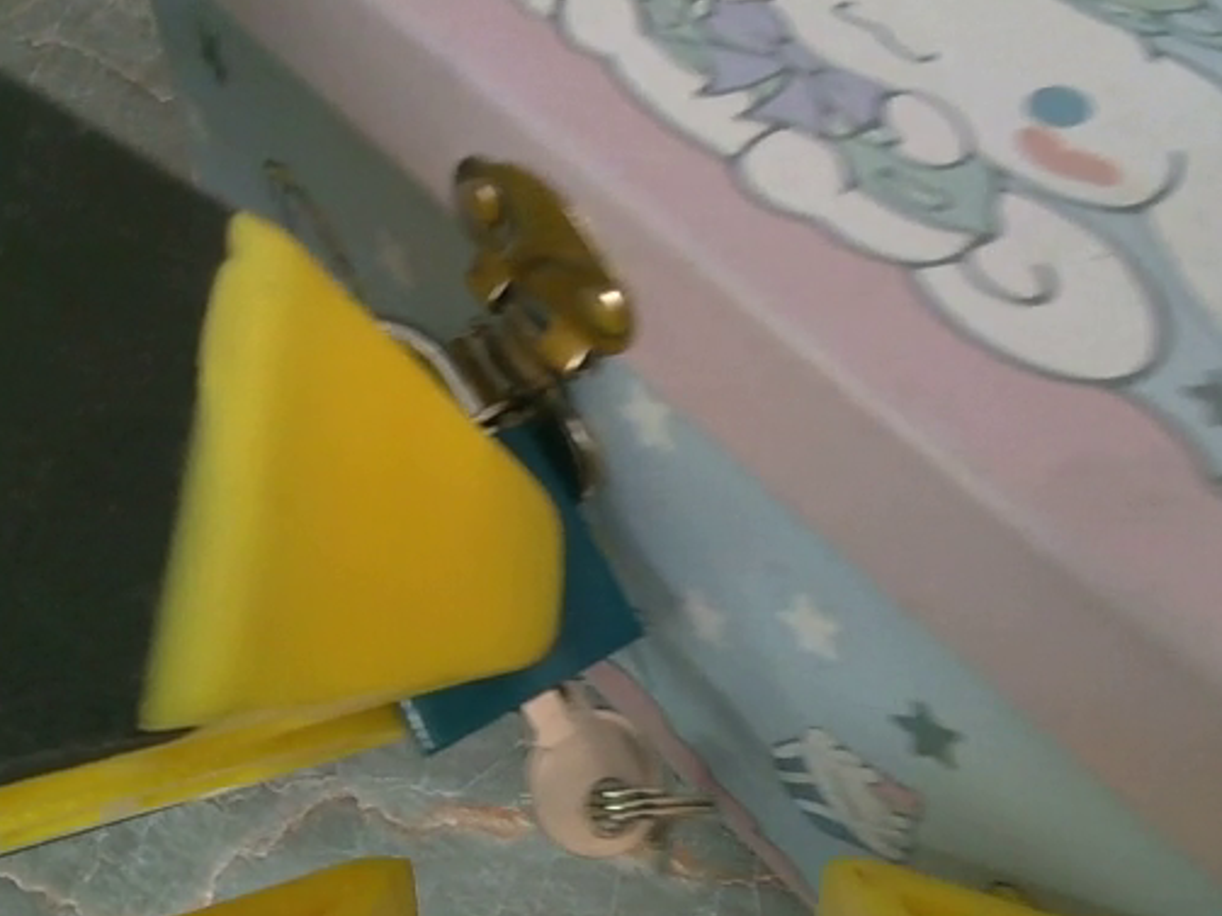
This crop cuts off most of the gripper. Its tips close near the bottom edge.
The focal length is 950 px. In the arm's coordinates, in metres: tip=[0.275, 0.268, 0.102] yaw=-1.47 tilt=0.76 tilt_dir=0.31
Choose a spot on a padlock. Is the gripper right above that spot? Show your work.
Padlock: at (586, 611)
Where the gripper would land: (710, 867)
Offset right in the image ≈ 0.000 m
Offset up in the image ≈ 0.027 m
Image right, in the arm's axes = (cos(yaw), sin(yaw)) = (cos(-1.47), sin(-1.47)) = (0.101, -0.995)
Image up, in the arm's axes = (-sin(yaw), cos(yaw)) = (0.995, 0.101)
Move = offset right × image right + offset up × image up = 0.000 × (0.101, -0.995) + 0.027 × (0.995, 0.101) = (0.027, 0.003) m
New position = tip + move = (0.275, 0.268) + (0.027, 0.003) = (0.302, 0.271) m
Distance to move = √(0.027² + 0.003²) = 0.027 m
Lined up (within 0.02 m)? 0.027 ≥ 0.02, so no
